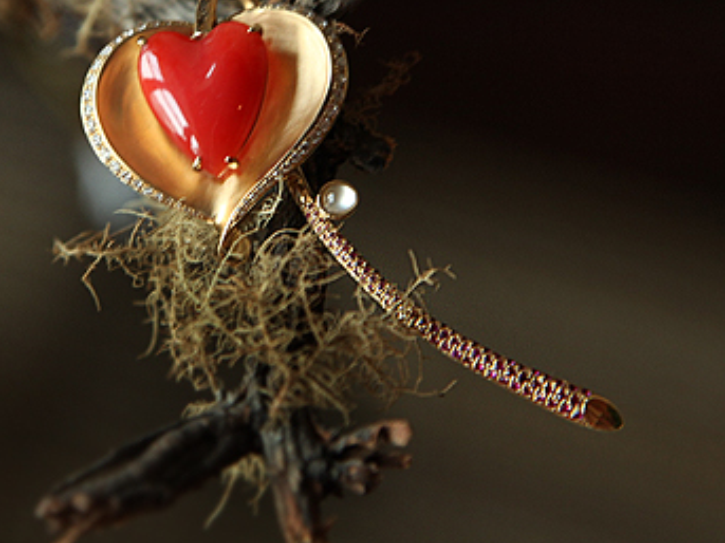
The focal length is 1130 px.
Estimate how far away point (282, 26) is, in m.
0.088
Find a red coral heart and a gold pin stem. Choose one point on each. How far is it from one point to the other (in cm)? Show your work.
Red coral heart: pixel (206, 91), depth ≈ 8.5 cm
Gold pin stem: pixel (447, 334), depth ≈ 8.8 cm
Offset across the image ≈ 2.6 cm
Depth offset = 8.8 − 8.5 = 0.3 cm
Total distance = √(offset across the image² + depth offset²) = √(2.6² + 0.3²) = 2.6 cm
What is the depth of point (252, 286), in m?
0.089
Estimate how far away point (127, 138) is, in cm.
8.9
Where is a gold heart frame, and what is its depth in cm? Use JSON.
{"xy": [271, 136], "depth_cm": 8.7}
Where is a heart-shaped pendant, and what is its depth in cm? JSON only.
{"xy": [258, 142], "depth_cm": 8.7}
